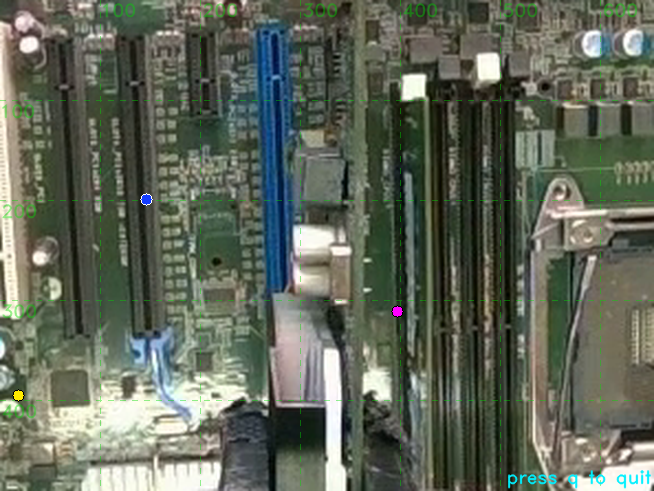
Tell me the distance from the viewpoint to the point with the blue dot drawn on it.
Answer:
The point with the blue dot drawn on it is at a depth of 0.257 m.
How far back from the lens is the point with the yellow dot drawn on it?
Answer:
The point with the yellow dot drawn on it lies at roughly 0.265 m from the camera.
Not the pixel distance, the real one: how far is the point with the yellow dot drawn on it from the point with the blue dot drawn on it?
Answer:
Measured in 3D, the distance from the point with the yellow dot drawn on it to the point with the blue dot drawn on it is 0.073 m.
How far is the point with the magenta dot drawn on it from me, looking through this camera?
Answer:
From where the picture was taken, the point with the magenta dot drawn on it is about 0.272 m away.
